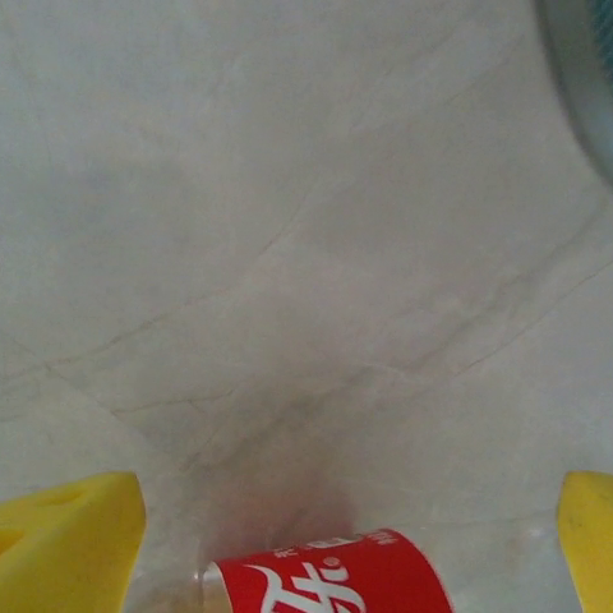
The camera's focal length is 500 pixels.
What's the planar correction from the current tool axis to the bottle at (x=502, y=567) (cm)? 5.5 centimetres to the right and 8.8 centimetres down
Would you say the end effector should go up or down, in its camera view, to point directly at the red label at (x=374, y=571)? Down
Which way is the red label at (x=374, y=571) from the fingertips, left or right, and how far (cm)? 0.5 centimetres to the right
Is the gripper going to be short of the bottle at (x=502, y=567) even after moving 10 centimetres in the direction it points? No
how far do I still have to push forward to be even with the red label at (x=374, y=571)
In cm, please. 0.6 centimetres
